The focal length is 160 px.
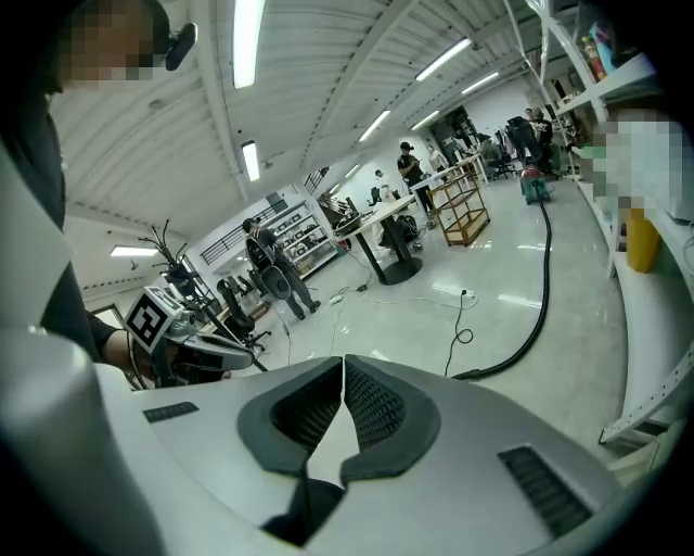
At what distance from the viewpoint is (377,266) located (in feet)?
6.54

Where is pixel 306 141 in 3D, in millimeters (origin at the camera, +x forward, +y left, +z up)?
(3146, 852, 3107)

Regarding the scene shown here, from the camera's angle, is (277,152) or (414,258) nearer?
(414,258)

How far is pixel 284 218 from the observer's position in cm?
435.9

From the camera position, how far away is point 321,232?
4796 millimetres

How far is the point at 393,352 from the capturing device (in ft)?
3.47

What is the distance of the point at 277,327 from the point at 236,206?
11.264 ft

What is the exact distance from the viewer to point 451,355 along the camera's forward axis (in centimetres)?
79.1

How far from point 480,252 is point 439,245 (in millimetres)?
632

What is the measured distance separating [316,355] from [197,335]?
1464 millimetres

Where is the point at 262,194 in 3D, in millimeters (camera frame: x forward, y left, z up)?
(3967, 2185, 2205)

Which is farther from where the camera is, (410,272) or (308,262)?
(308,262)

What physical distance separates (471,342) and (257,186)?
498.6cm

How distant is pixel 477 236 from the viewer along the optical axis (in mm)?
1597

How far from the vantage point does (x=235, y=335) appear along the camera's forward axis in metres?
2.13

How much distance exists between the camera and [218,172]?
2257 millimetres

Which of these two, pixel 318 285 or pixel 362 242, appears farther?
pixel 318 285

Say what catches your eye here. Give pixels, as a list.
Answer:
- vacuum cleaner (532, 186)
